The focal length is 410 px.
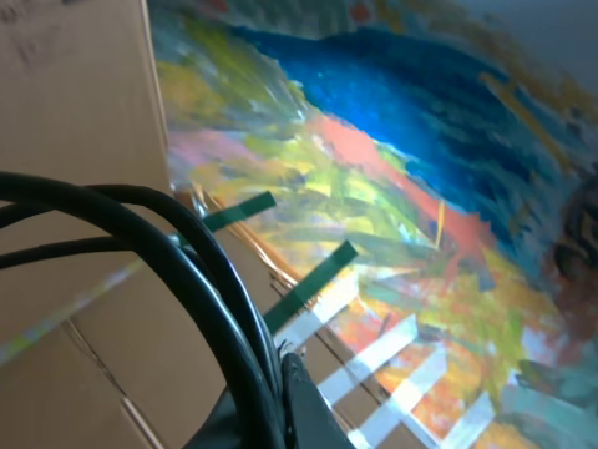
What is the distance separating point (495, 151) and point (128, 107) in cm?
111.3

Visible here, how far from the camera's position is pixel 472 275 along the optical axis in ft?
3.479

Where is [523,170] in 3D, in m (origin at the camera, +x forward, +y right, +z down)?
(1.256, 0.680, -0.165)

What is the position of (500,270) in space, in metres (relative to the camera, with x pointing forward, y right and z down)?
(1.079, 0.524, 0.118)

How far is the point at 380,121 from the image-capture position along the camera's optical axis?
4.105ft

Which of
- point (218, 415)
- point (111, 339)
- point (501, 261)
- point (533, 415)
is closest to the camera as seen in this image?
point (218, 415)

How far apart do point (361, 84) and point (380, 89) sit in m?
0.062

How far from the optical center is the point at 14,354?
0.777 m

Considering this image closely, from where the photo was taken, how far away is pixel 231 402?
0.219 ft

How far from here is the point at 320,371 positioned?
883 mm

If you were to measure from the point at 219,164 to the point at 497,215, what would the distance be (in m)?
0.785

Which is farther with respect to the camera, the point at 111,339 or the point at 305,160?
the point at 305,160

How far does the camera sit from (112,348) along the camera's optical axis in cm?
82.1

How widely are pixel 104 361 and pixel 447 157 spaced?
3.467ft

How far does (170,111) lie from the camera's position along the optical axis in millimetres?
1130

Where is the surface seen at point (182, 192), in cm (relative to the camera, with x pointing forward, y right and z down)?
(101.9, -29.7, -8.1)

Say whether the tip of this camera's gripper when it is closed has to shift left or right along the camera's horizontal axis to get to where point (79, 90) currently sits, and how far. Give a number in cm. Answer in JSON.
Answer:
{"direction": "left", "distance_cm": 25.6}

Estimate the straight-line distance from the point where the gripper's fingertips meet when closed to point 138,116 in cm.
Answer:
55.4

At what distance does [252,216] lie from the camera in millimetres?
1025

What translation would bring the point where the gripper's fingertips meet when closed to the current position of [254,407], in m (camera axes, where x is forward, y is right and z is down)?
(-0.030, -0.001, -0.004)

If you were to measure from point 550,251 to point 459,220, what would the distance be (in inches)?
10.23

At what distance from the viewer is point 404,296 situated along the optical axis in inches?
39.40

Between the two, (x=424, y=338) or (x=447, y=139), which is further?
(x=447, y=139)

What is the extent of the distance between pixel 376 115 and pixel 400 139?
0.106m

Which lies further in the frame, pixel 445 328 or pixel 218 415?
pixel 445 328

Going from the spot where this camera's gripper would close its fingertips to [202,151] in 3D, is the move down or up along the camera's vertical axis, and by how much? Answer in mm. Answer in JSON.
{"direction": "up", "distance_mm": 232}

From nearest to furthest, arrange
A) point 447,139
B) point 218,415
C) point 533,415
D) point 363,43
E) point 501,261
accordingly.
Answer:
point 218,415 → point 533,415 → point 501,261 → point 447,139 → point 363,43
